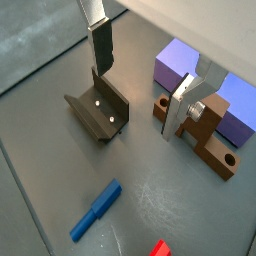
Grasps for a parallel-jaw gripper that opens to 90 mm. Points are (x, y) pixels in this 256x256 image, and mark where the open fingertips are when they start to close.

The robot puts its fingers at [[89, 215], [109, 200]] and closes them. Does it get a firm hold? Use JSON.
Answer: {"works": false, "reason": "too_narrow"}

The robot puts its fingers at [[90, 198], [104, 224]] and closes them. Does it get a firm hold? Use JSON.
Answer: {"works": true}

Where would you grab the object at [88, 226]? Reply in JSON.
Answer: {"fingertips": [[90, 199], [105, 223]]}

